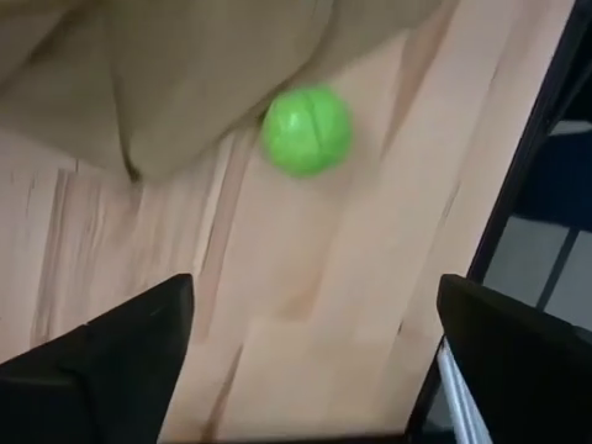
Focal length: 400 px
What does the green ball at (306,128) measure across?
5.1 cm.
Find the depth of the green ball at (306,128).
21.8 cm.
